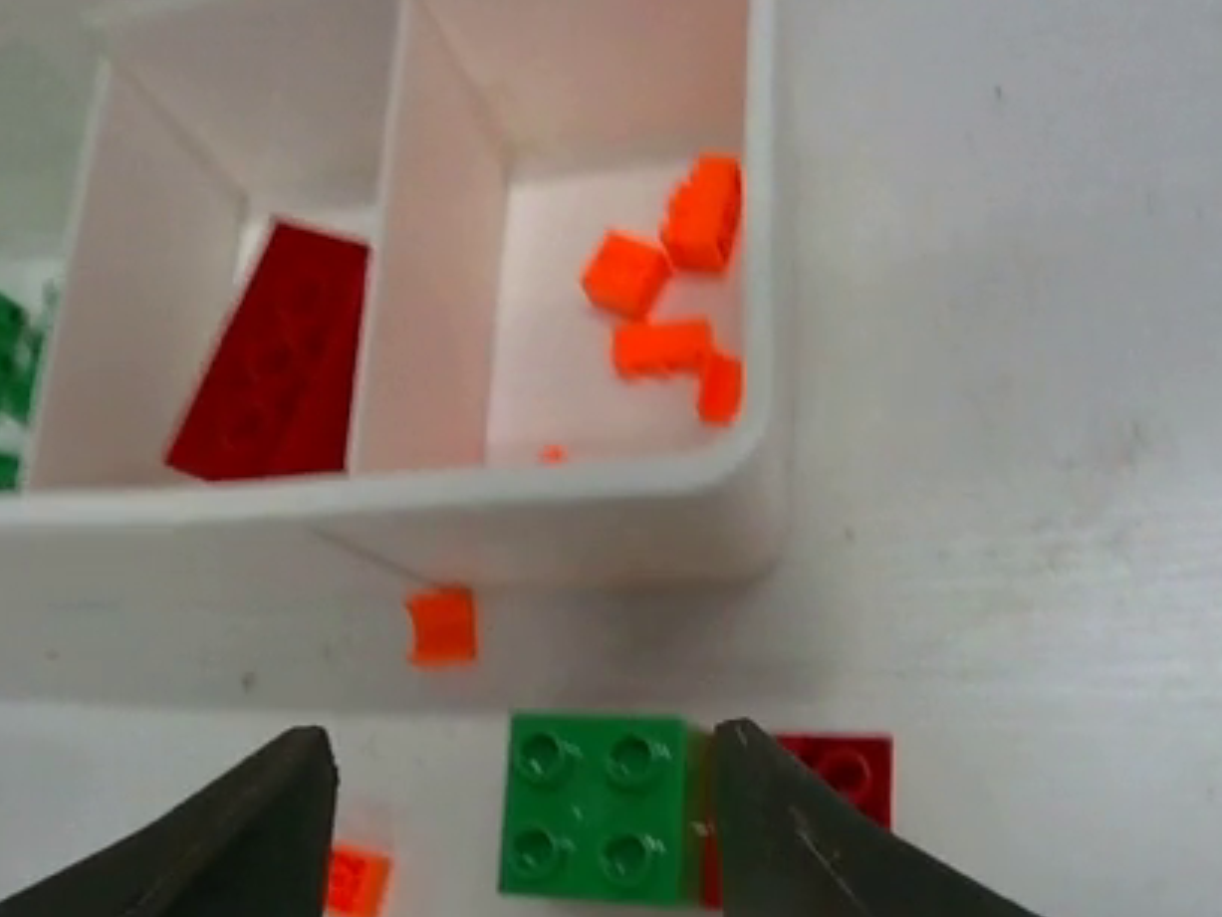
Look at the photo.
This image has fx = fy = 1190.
[request] i need to know: does the green lego at (605, 804) go farther from the camera or closer to the camera when it's moved to the small orange plastic brick at (625, 276)? Return JSON.
[reply] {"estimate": "farther"}
[request] Which direction on screen, down or up, brings the green lego at (605, 804) to the small orange plastic brick at (625, 276)? Return JSON.
[reply] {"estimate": "up"}
[request] The gripper's maximum opening is 0.03 m. Is the small orange plastic brick at (625, 276) narrow enough to go between the fingers? Return JSON.
[reply] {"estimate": true}
